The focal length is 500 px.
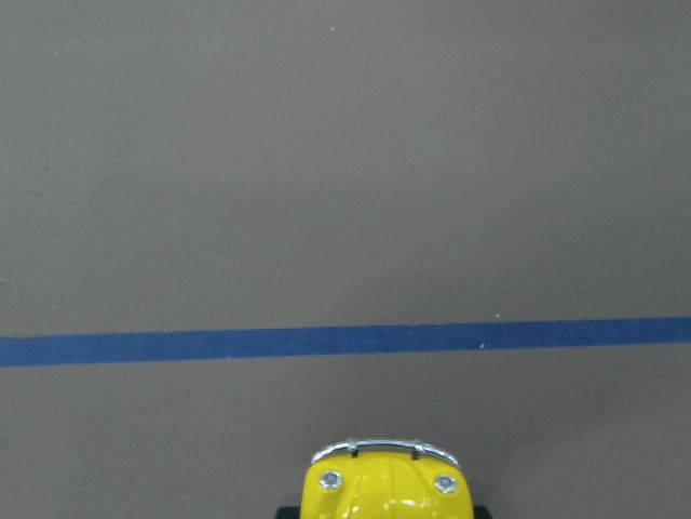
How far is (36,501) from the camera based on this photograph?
158 millimetres

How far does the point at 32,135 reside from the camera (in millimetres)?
191

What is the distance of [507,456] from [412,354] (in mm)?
49

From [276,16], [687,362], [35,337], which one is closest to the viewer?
[35,337]

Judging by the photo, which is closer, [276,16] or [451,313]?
[451,313]

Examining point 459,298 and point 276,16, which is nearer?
point 459,298

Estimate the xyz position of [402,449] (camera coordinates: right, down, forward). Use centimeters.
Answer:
(1.9, 6.4, 17.2)

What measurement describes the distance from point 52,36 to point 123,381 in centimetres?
14.3

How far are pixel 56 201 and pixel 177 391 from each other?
0.276 ft

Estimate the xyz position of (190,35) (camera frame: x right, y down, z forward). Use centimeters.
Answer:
(-6.5, -9.5, 21.1)

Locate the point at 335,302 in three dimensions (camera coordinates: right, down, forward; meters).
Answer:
(-0.004, 0.015, 0.186)

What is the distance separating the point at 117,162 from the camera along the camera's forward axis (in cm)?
19.2

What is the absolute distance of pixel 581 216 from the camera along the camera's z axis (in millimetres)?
208

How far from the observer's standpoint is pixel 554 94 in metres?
0.223

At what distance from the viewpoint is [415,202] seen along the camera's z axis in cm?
20.1

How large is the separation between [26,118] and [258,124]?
0.089m

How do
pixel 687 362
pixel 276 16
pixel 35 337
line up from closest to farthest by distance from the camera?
1. pixel 35 337
2. pixel 687 362
3. pixel 276 16

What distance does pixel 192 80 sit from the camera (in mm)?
205

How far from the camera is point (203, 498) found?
16.4 cm

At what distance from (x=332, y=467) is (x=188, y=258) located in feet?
0.304

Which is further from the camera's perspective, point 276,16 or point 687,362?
point 276,16

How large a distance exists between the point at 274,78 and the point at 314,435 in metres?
0.142

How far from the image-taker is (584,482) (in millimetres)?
179
